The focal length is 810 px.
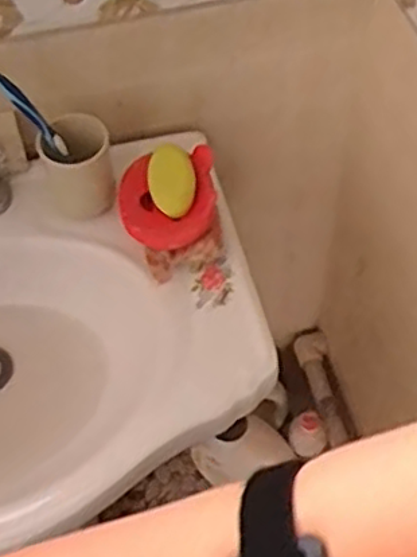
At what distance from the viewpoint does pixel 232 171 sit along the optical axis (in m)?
1.094

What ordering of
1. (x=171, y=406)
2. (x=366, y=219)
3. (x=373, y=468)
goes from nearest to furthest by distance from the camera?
(x=373, y=468), (x=171, y=406), (x=366, y=219)

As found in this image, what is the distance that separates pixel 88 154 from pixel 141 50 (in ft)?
0.473

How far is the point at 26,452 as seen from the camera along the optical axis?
855 millimetres

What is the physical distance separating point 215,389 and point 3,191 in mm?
315

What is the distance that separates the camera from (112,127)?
35.77 inches

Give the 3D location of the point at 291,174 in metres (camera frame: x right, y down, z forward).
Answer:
(0.115, -0.145, 1.109)

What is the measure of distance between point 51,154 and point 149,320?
7.82 inches

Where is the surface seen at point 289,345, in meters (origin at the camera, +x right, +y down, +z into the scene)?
(0.146, 0.118, 1.446)

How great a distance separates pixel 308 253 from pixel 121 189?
1.515 ft

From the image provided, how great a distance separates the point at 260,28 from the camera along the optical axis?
0.875 metres

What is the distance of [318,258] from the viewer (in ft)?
4.108

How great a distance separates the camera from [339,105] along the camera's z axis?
3.291 ft

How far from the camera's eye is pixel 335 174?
3.648 ft

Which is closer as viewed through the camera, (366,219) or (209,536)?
(209,536)

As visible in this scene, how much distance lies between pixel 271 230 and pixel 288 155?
0.155m

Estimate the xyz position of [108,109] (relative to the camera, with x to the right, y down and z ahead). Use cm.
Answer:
(-11.1, -18.9, 89.3)

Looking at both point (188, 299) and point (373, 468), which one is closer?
point (373, 468)

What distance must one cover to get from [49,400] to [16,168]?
253 mm

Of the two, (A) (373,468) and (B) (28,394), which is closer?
(A) (373,468)

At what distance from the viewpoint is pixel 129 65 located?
2.922 feet

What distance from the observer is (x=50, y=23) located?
2.583ft

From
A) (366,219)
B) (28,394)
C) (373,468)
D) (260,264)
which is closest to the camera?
(373,468)
